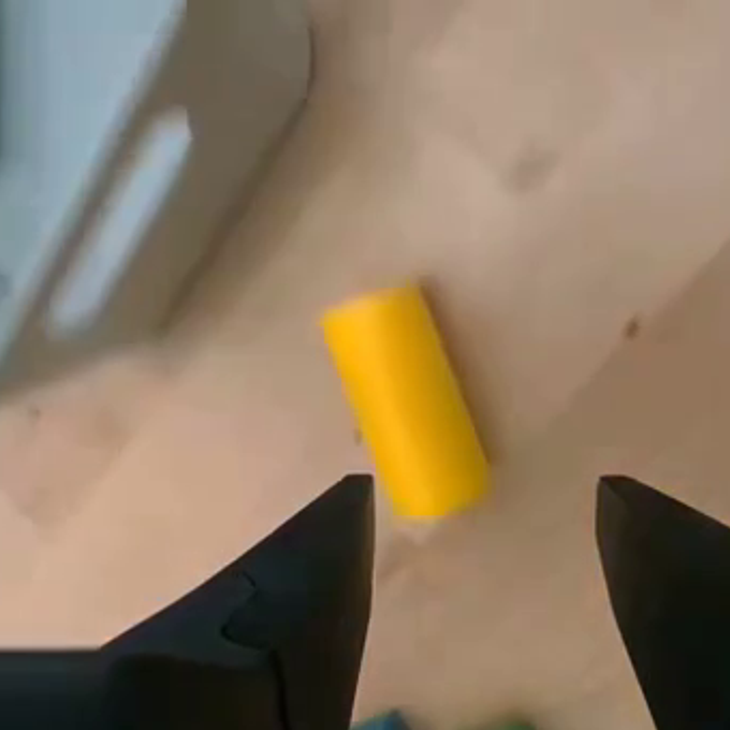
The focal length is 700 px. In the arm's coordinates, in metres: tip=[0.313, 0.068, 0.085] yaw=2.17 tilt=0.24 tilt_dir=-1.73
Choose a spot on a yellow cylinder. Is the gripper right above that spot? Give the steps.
Yellow cylinder: pixel (404, 402)
Going straight down, the gripper lands at: (509, 403)
Error right in the image ≈ -0.025 m
Error up in the image ≈ 0.004 m
Image right, in the arm's axes = (cos(yaw), sin(yaw)) = (cos(2.17), sin(2.17)) = (-0.564, 0.826)
Image up, in the arm's axes = (-sin(yaw), cos(yaw)) = (-0.826, -0.564)
Move = error right × image right + error up × image up = -0.025 × (-0.564, 0.826) + 0.004 × (-0.826, -0.564) = (0.011, -0.023) m
New position = tip + move = (0.313, 0.068) + (0.011, -0.023) = (0.324, 0.045) m
Distance to move = √(0.011² + (-0.023)²) = 0.025 m
Lined up (within 0.02 m)? 0.025 ≥ 0.02, so no
